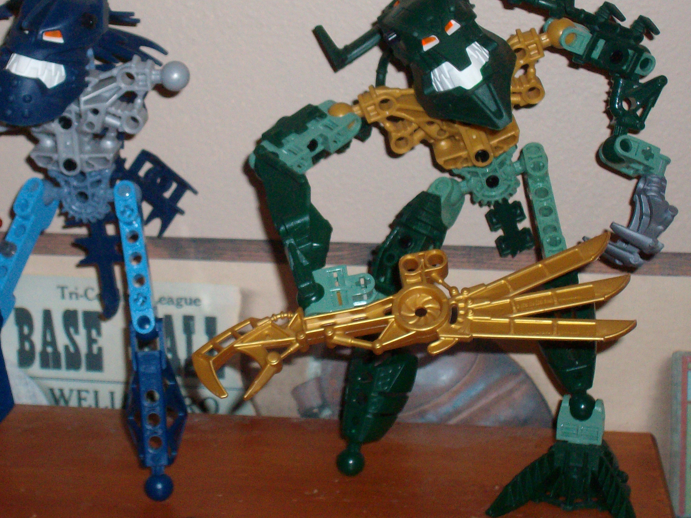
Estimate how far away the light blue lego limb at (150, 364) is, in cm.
61.4
